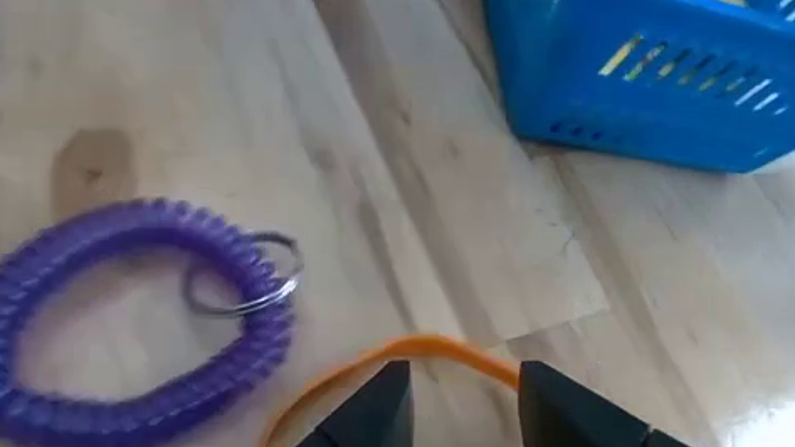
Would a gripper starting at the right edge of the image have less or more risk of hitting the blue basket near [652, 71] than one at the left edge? more
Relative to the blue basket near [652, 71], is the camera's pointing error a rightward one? no
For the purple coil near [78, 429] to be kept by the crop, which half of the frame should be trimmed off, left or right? right
